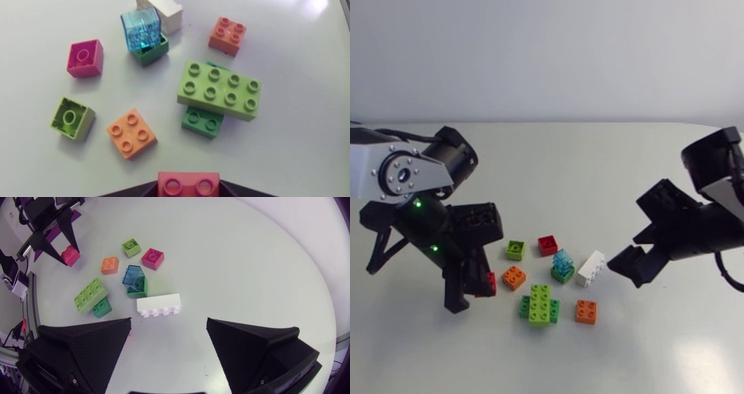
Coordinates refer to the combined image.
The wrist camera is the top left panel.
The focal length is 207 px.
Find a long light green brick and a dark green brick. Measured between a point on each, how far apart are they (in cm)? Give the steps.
Long light green brick: pixel (219, 90), depth: about 15.3 cm
Dark green brick: pixel (203, 122), depth: about 17.0 cm
Offset in the image plane: about 2.5 cm
Depth offset = 17.0 - 15.3 = 1.7 cm
Distance = sqrt(offset in the image plane^2 + depth offset^2) = sqrt(2.5^2 + 1.7^2) = 3.0 cm
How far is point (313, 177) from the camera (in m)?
0.185
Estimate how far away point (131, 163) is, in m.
0.179
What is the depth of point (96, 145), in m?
0.180
